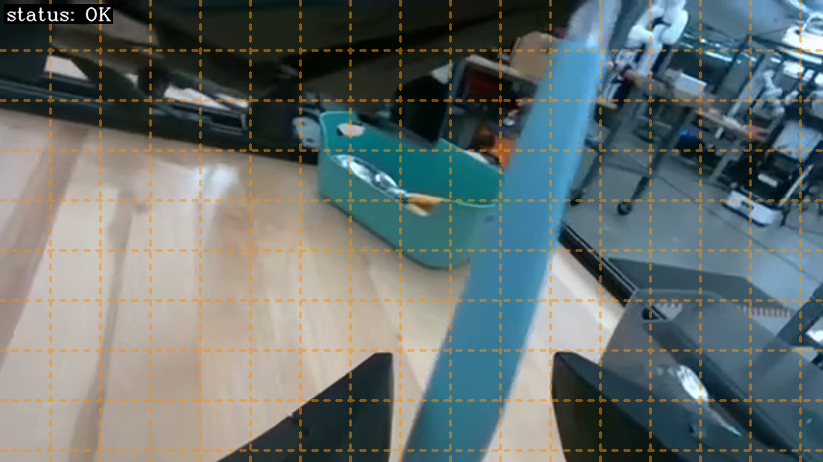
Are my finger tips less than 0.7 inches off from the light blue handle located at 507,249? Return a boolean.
False
